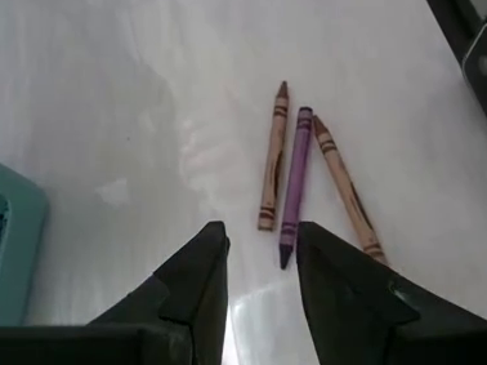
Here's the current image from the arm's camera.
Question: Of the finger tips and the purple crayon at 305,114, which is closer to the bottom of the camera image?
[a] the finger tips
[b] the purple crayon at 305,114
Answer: [a] the finger tips

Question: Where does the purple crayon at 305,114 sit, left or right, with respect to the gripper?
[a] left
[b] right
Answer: [b] right

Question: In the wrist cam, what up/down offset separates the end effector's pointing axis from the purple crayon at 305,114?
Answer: 2 mm up

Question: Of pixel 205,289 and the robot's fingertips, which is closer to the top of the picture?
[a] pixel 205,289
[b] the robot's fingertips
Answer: [b] the robot's fingertips

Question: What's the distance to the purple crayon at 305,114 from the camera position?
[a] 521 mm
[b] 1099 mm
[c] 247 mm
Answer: [c] 247 mm

